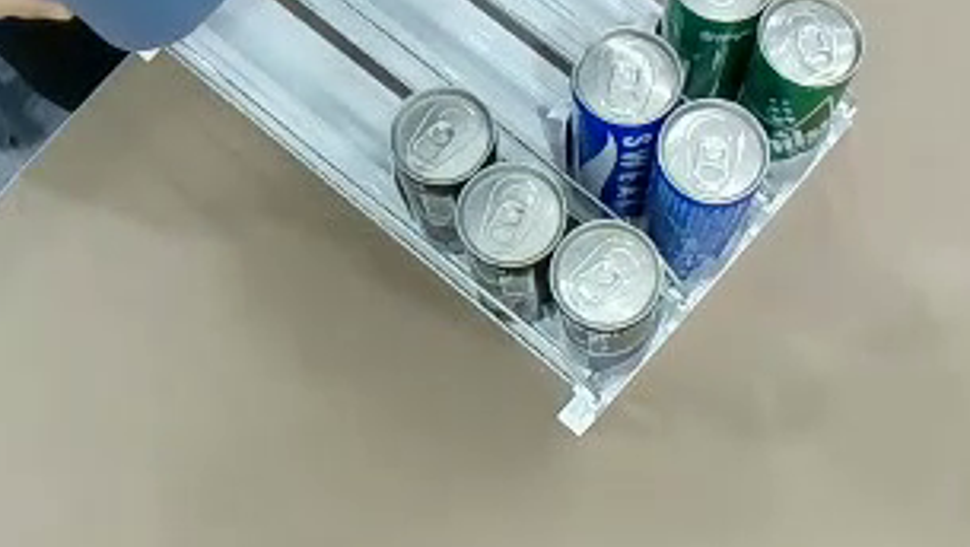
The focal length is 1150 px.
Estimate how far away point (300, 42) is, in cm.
68.3
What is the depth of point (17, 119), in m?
1.603
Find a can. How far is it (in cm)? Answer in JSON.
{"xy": [624, 84], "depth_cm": 51.4}
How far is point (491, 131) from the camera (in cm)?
53.6
